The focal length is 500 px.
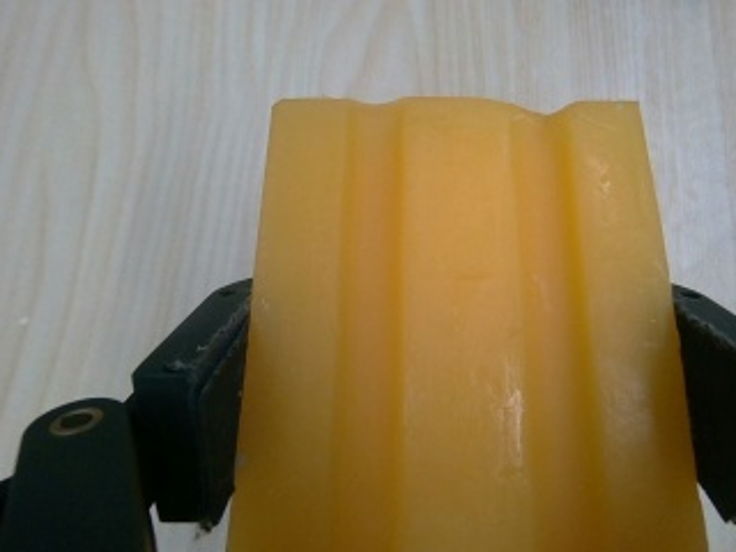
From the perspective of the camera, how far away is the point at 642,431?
0.07 m

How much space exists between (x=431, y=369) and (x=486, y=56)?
17.0cm

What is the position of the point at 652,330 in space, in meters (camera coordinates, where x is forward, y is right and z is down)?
(0.073, 0.044, 0.008)

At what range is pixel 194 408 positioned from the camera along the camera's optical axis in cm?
6.7

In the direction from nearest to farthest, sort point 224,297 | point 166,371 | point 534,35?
point 166,371 < point 224,297 < point 534,35

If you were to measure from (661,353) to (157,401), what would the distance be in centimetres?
7.2

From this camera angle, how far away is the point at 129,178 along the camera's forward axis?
0.21 m

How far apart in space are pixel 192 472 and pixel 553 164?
0.07 metres

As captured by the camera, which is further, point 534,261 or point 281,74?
point 281,74

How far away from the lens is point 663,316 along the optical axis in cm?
7.4

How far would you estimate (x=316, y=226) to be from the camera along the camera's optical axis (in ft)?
0.27

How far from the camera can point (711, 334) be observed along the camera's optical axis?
0.228 feet

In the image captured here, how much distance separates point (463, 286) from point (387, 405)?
2.1 cm

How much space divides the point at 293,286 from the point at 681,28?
0.21 meters

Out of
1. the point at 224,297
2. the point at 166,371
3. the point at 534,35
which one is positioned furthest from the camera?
the point at 534,35

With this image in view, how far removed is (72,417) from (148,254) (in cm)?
14.2

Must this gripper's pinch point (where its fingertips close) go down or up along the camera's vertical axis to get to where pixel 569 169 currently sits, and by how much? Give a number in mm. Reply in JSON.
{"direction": "up", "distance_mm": 25}

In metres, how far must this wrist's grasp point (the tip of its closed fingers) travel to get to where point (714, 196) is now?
0.14

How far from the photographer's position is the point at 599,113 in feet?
0.27

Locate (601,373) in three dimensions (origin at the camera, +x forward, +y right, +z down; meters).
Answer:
(0.072, 0.035, 0.015)

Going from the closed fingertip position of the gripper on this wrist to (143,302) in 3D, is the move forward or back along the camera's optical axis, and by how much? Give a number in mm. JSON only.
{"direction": "forward", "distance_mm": 83}

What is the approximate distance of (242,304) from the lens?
0.274ft

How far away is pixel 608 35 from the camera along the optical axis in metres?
0.20

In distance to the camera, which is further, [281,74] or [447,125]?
[281,74]

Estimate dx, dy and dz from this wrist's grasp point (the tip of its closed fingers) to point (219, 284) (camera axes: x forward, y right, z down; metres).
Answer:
(0.081, -0.074, -0.004)

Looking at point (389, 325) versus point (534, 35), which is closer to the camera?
point (389, 325)

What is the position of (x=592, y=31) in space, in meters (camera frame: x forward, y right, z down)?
(0.200, 0.093, -0.102)
